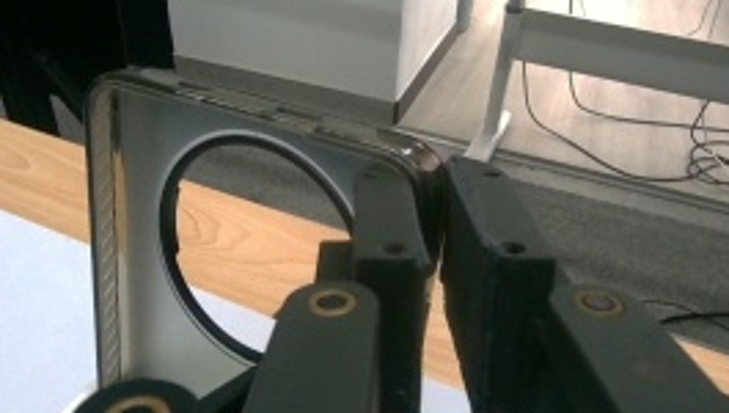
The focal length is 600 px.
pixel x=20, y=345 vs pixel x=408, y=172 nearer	pixel x=408, y=172
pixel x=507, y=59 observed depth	1.6 meters
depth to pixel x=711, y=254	1.4 meters
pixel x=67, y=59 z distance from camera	1.4 meters
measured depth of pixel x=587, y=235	1.4 meters
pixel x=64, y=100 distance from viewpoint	1.5 meters
